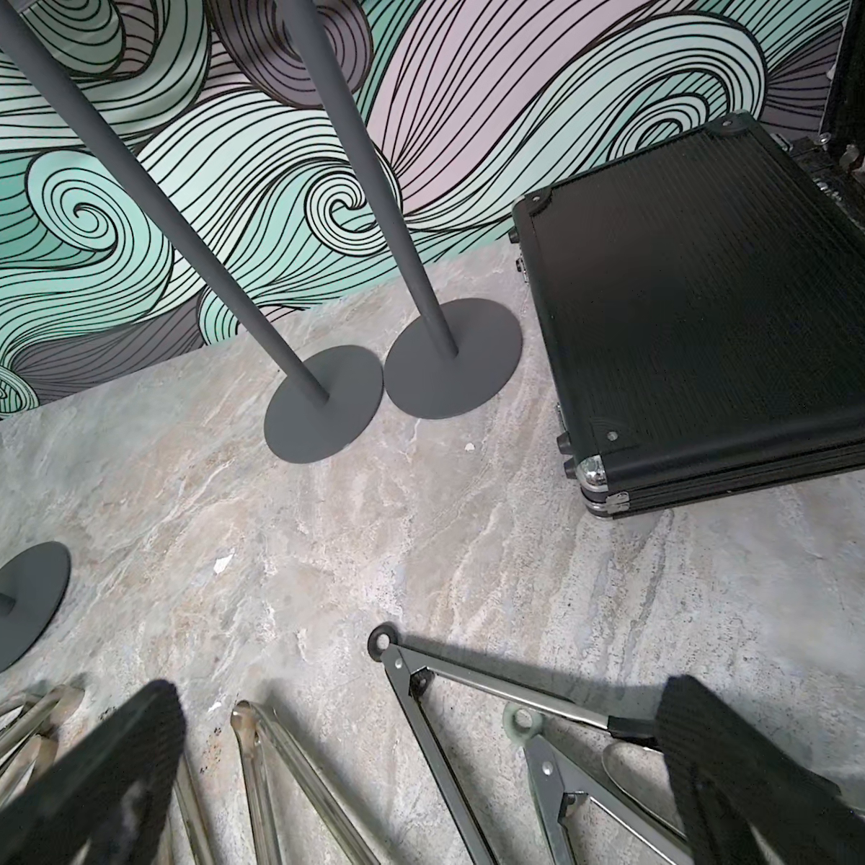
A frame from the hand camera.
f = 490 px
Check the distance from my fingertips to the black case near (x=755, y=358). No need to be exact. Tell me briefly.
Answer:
Something like 31 cm.
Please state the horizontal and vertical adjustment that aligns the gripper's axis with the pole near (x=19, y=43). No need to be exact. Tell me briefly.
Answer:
Move 22 cm to the left and 15 cm up.
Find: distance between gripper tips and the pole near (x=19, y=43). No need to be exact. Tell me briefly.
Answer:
approx 38 cm
